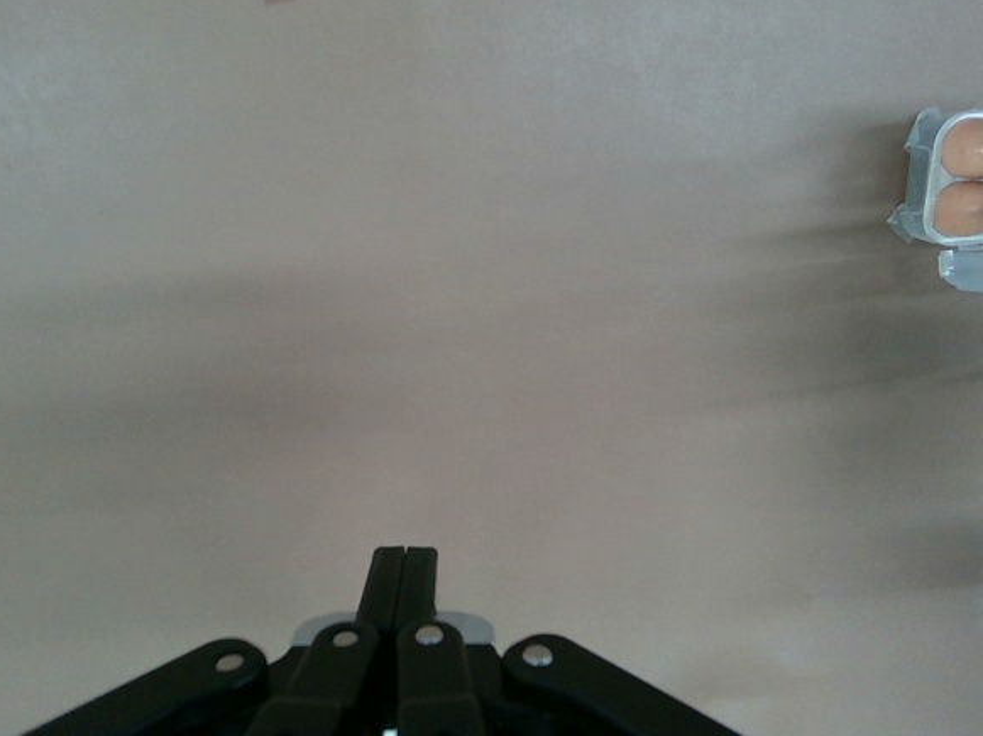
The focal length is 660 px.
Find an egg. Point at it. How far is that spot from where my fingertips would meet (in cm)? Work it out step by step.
Where the fingertips would meet: pixel (405, 585), depth ≈ 16.4 cm
Egg: pixel (958, 210), depth ≈ 48.4 cm
Ahead = object depth − fingertip depth = 48.4 − 16.4 = 32.0 cm
Right of the fingertips ≈ 39.1 cm
Down from the fingertips ≈ -15.7 cm
Total distance = √(ahead² + right² + down²) = √(32.0² + 39.1² + (-15.7)²) = 52.9 cm
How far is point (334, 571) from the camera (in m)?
0.609
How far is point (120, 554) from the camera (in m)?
0.598
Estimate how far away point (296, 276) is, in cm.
53.0
